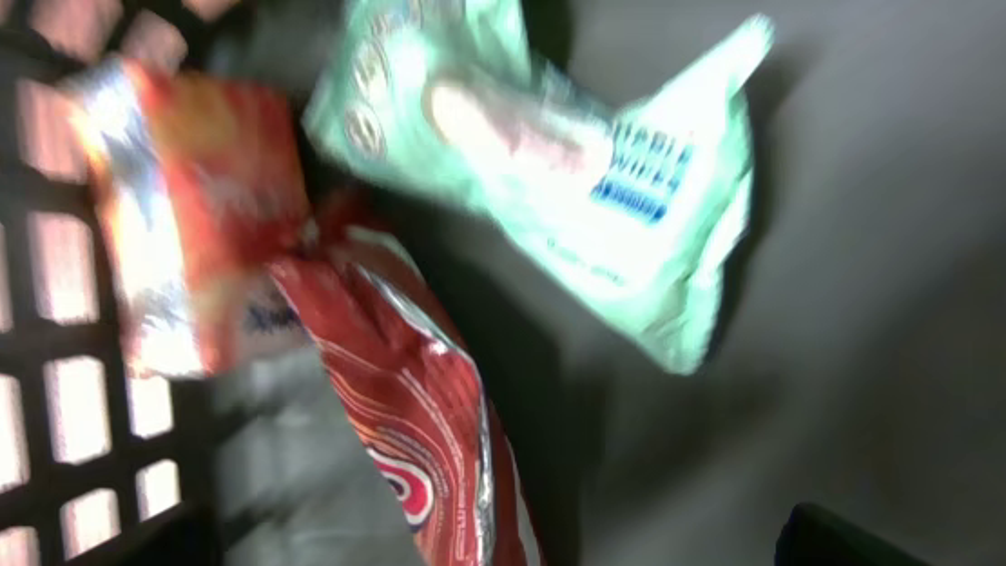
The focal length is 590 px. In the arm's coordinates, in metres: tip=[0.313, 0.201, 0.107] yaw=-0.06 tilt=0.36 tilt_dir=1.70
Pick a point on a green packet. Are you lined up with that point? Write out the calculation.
Green packet: pixel (564, 164)
Where the gripper would land: (507, 431)
Gap right in the image ≈ 0.013 m
Gap up in the image ≈ 0.068 m
Image right, in the arm's axes = (cos(yaw), sin(yaw)) = (cos(-0.06), sin(-0.06)) = (0.998, -0.060)
Image up, in the arm's axes = (-sin(yaw), cos(yaw)) = (0.060, 0.998)
Move = gap right · image right + gap up · image up = 0.013 · (0.998, -0.060) + 0.068 · (0.060, 0.998) = (0.017, 0.067) m
New position = tip + move = (0.313, 0.201) + (0.017, 0.067) = (0.330, 0.268) m
Distance to move = √(0.017² + 0.067²) = 0.069 m
Lined up (within 0.02 m)? 0.069 ≥ 0.02, so no
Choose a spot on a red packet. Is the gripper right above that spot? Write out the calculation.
Red packet: pixel (417, 436)
Where the gripper would land: (507, 431)
Gap right in the image ≈ -0.024 m
Gap up in the image ≈ -0.001 m
Image right, in the arm's axes = (cos(yaw), sin(yaw)) = (cos(-0.06), sin(-0.06)) = (0.998, -0.060)
Image up, in the arm's axes = (-sin(yaw), cos(yaw)) = (0.060, 0.998)
Move = gap right · image right + gap up · image up = -0.024 · (0.998, -0.060) + (-0.001) · (0.060, 0.998) = (-0.024, 0.000) m
New position = tip + move = (0.313, 0.201) + (-0.024, 0.000) = (0.289, 0.201) m
Distance to move = √((-0.024)² + 0.000²) = 0.024 m
Lined up (within 0.02 m)? 0.024 ≥ 0.02, so no
